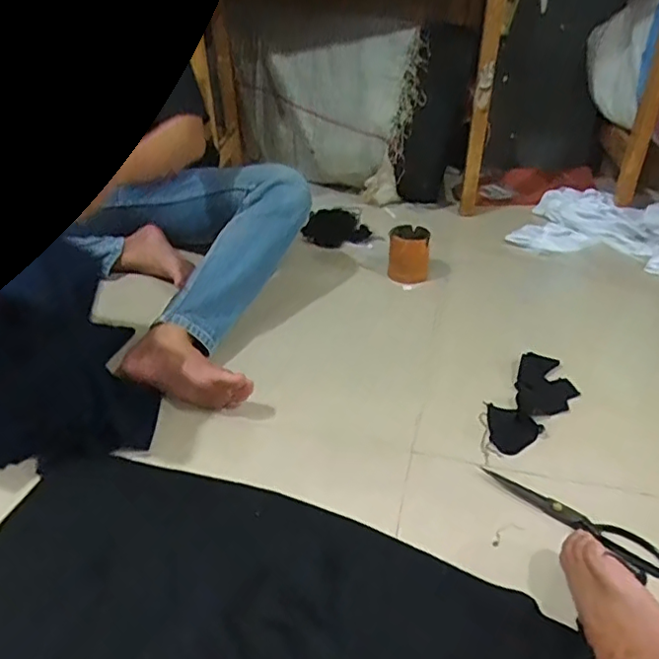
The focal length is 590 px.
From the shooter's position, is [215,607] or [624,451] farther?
[624,451]

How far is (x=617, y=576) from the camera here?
22.03 inches

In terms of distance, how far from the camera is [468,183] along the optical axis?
4.589ft

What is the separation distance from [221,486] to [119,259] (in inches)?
23.23

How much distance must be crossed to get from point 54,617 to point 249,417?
0.338 meters

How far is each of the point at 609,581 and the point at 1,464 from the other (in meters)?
0.731

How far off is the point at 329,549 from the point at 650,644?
0.325 metres

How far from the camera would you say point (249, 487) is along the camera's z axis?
751 mm

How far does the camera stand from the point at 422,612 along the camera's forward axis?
60.0 centimetres

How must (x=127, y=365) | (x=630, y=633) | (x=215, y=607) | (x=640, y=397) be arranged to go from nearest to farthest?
(x=630, y=633)
(x=215, y=607)
(x=127, y=365)
(x=640, y=397)

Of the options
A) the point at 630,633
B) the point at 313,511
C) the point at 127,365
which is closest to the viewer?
the point at 630,633

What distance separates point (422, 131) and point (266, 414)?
0.918 m

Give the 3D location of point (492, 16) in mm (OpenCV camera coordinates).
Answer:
(327, -627, 1186)

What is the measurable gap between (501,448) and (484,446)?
2.2cm

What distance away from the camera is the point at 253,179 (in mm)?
1036

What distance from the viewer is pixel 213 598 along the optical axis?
0.630 meters

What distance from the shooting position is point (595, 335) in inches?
50.90

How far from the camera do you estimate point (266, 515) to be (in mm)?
711

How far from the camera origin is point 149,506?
72.1 centimetres

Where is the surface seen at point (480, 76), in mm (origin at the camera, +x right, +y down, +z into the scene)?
(316, -527, 1235)

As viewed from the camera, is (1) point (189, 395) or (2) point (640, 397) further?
(2) point (640, 397)

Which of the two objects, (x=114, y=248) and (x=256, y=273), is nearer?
(x=256, y=273)

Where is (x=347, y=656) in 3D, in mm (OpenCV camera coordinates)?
(17, 302, 547)
